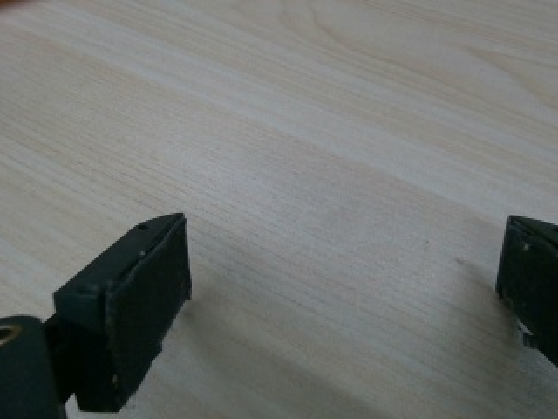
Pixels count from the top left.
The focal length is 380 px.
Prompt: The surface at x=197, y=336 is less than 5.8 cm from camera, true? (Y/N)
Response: N

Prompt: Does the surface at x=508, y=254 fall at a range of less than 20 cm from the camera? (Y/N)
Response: Y

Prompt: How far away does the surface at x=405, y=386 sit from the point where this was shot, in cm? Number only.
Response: 9.0

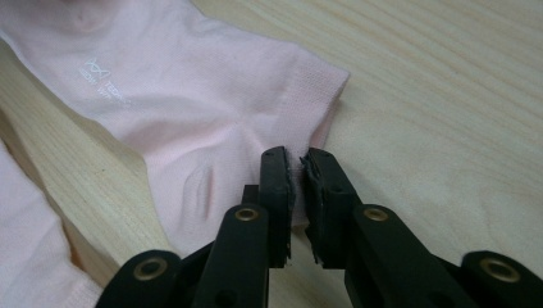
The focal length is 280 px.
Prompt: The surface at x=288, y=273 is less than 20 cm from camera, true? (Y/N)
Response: Y

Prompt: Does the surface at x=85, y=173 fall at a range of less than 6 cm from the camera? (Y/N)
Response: N

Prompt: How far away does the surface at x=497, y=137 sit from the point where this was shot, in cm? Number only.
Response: 11.2

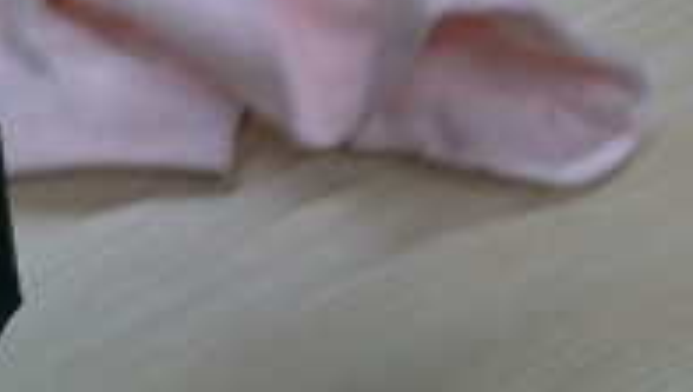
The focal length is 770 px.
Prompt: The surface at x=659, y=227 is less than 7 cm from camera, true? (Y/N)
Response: N

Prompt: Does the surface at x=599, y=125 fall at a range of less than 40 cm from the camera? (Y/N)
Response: Y

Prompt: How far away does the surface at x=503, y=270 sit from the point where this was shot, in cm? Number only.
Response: 17.0

